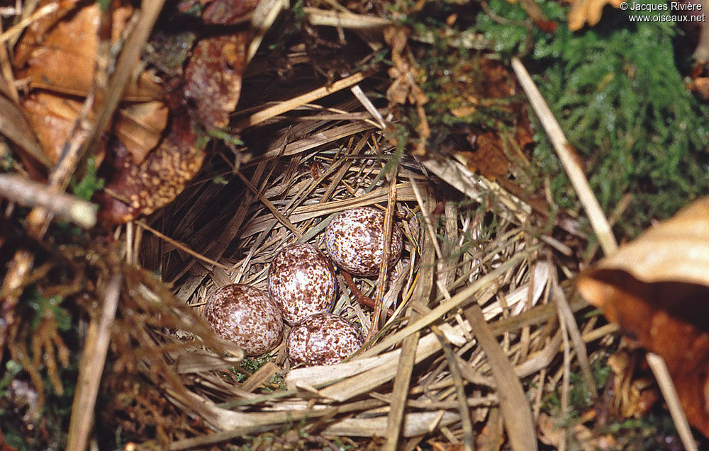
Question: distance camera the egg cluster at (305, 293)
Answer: The camera is 13.3 cm from the egg cluster at (305, 293).

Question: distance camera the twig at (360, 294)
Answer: The camera is 14.1 cm from the twig at (360, 294).

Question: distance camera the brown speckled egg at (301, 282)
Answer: The camera is 13.3 cm from the brown speckled egg at (301, 282).

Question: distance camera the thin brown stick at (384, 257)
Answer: The camera is 13.1 cm from the thin brown stick at (384, 257).

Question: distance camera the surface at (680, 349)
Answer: The camera is 8.0 cm from the surface at (680, 349).

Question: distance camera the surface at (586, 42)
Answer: The camera is 8.4 cm from the surface at (586, 42).

